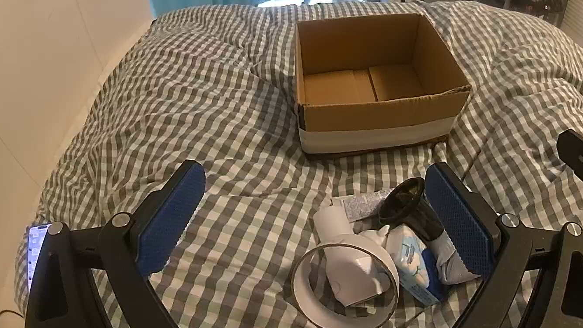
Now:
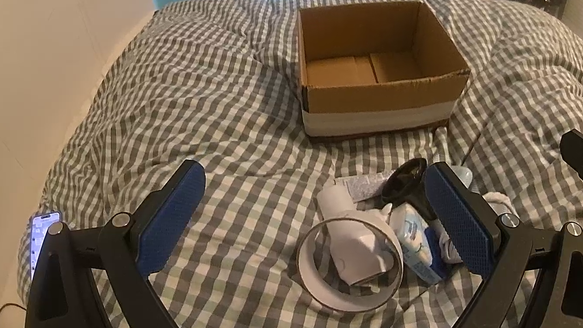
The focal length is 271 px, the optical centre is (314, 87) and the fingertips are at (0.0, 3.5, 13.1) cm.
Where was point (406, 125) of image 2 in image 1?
[405, 142]
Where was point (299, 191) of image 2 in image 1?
[295, 212]
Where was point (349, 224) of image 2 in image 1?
[345, 250]
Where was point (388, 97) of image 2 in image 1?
[386, 115]
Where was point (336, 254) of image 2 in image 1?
[332, 276]
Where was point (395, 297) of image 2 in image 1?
[391, 318]
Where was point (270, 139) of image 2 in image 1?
[266, 157]
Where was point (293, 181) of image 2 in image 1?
[289, 202]
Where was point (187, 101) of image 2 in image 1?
[182, 117]
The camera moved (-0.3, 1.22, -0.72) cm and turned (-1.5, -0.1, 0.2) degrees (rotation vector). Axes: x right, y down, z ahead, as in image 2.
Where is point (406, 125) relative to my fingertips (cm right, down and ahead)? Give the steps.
Match in image 1: (405, 142)
Lens distortion: small
Corrected for the turn = (405, 142) rotated by (1.5, 0.1, -0.2) degrees = (405, 134)
Parallax in y = 134 - 125 = 9 px, too small to triangulate
Depth ~ 35.5 cm
Right of the camera ~ 12.7 cm
Down from the camera ~ 5.3 cm
From the fingertips = (right, down, depth) - fingertips = (12.7, 5.3, 35.5) - (0.0, 3.5, 13.1) = (12.7, 1.8, 22.4) cm
Would the fingertips close on that exact spot? no
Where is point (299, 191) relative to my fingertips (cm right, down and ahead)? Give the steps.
Match in image 1: (295, 212)
Lens distortion: too large to triangulate
Depth ~ 25.6 cm
Right of the camera ~ -1.5 cm
Down from the camera ~ 10.4 cm
From the fingertips = (right, down, depth) - fingertips = (-1.5, 10.4, 25.6) - (0.0, 3.5, 13.1) = (-1.5, 6.9, 12.5) cm
Would the fingertips close on that exact spot? no
